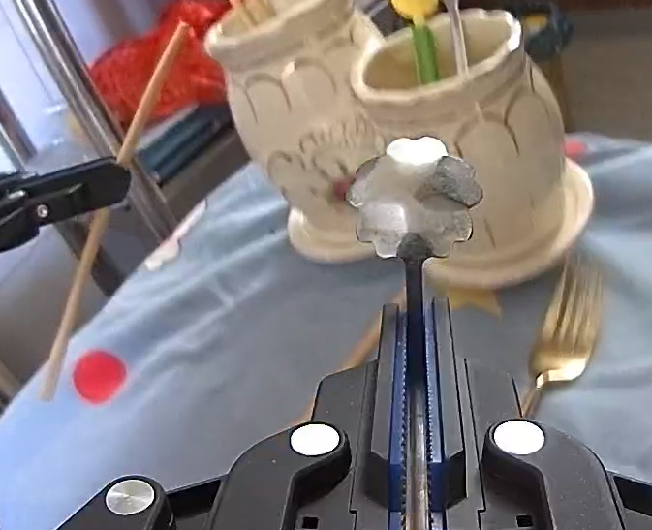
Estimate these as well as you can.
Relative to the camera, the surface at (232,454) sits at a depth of 28.3 centimetres.
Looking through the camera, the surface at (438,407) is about 9.2 centimetres away.
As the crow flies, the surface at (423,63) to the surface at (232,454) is 21.2 centimetres.
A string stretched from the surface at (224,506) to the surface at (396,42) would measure 24.8 centimetres.
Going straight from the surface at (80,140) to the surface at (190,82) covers 19.5 centimetres.
